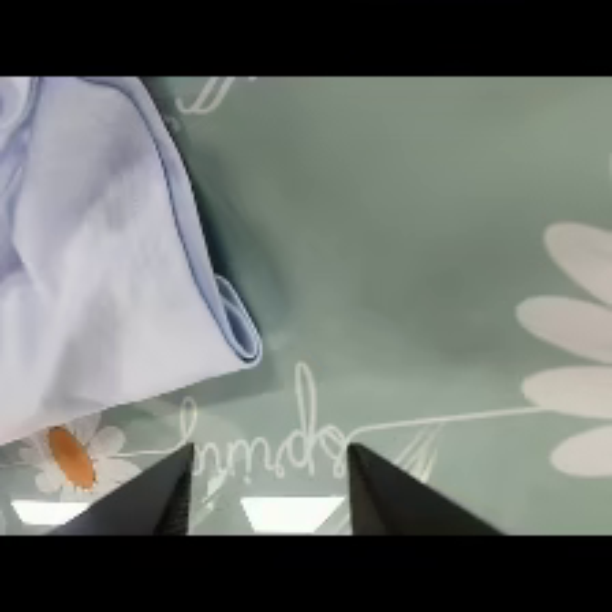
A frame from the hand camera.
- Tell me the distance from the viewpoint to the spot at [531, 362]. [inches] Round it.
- About 7 in.
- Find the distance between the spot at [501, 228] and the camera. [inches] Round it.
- About 6 in.
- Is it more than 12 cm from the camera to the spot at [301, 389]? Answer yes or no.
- Yes.
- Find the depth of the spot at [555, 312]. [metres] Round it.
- About 0.16 m.
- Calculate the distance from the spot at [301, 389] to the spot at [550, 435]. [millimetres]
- About 84 mm.
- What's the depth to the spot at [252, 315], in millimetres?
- About 224 mm.
